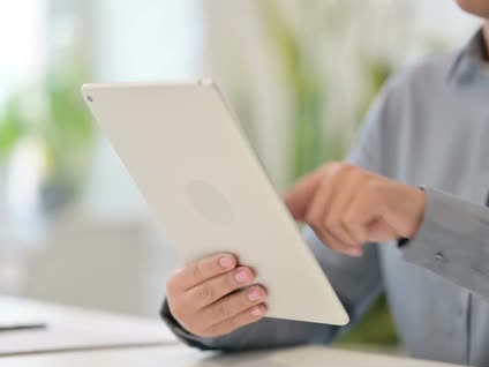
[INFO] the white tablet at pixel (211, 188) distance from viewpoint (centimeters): 122.5
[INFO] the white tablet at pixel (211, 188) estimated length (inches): 10.4
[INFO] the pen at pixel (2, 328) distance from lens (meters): 1.584
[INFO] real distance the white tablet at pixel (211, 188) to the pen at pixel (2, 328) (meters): 0.450
